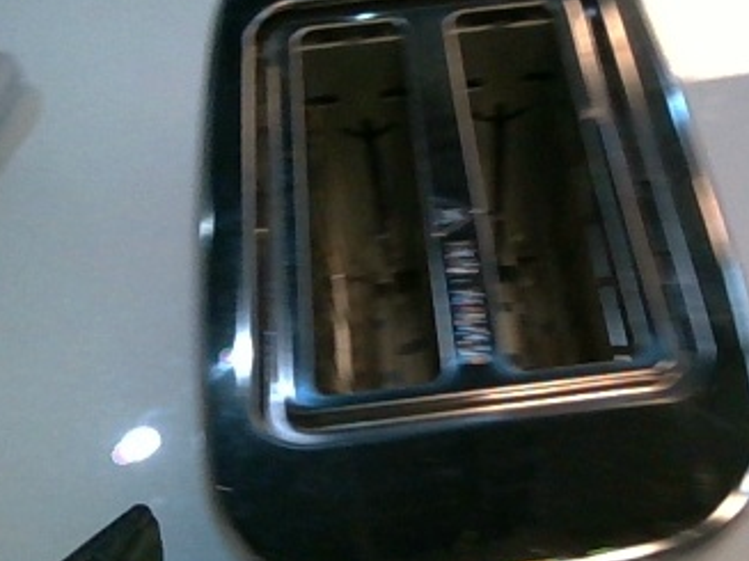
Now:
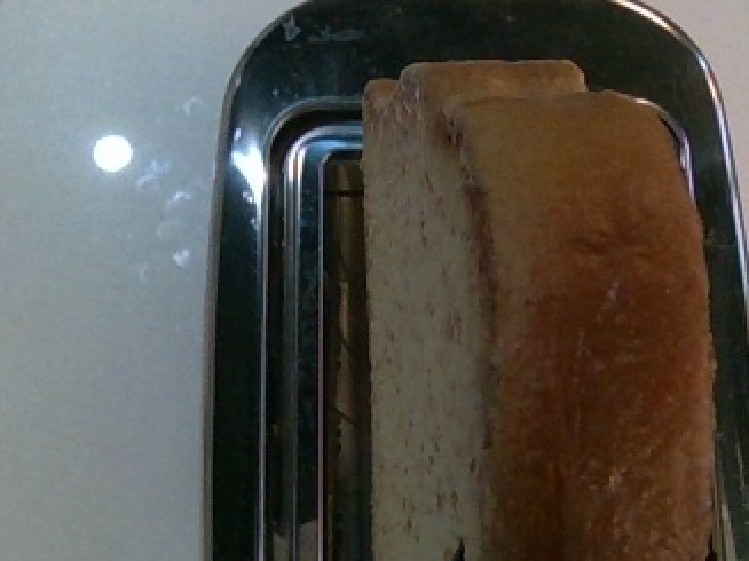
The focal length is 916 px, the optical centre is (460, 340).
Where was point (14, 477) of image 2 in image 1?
[30, 504]
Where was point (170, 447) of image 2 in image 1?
[182, 462]
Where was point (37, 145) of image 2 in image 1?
[62, 224]
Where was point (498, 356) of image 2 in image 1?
moved
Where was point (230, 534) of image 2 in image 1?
[223, 306]
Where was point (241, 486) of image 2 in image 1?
[232, 269]
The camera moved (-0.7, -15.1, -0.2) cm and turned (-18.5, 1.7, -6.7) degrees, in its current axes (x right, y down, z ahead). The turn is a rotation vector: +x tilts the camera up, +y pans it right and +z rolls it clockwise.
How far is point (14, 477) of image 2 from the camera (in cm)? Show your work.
Same point in image 1: (30, 504)
Lens distortion: small
Corrected for the turn = (30, 504) rotated by (18.5, -1.7, 6.7) degrees = (-4, 152)
Parallax in y = 152 - 477 = -325 px
Pixels from centre = 152 - 340 = -188 px
Depth = (focal length * move down - pixels from centre * move ahead) / parallax = (916 * (-15.1) - (-188) * (-0.2)) / (-325) = (-13831.6 - 37.6) / (-325) = -13869.2 / (-325) = 42.7 cm
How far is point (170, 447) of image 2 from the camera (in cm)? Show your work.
Same point in image 1: (182, 462)
Lens distortion: small
Corrected for the turn = (182, 462) rotated by (18.5, -1.7, 6.7) degrees = (152, 128)
Parallax in y = 128 - 447 = -319 px
Pixels from centre = 128 - 340 = -212 px
Depth = (focal length * move down - pixels from centre * move ahead) / parallax = (916 * (-15.1) - (-212) * (-0.2)) / (-319) = (-13831.6 - 42.4) / (-319) = -13874 / (-319) = 43.5 cm
